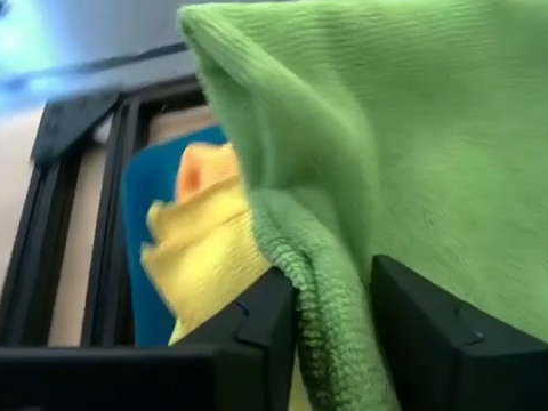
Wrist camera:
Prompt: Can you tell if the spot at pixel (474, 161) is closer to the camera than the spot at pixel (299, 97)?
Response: No.

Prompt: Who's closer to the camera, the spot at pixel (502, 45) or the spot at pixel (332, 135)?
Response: The nearer one is the spot at pixel (332, 135).

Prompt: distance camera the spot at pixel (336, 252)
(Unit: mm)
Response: Roughly 88mm.

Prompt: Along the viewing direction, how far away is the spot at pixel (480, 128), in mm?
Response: Approximately 138mm.

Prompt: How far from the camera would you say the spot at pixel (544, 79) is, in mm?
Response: Somewhere near 141mm.

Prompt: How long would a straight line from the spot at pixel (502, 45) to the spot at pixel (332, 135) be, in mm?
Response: The distance is about 96mm.

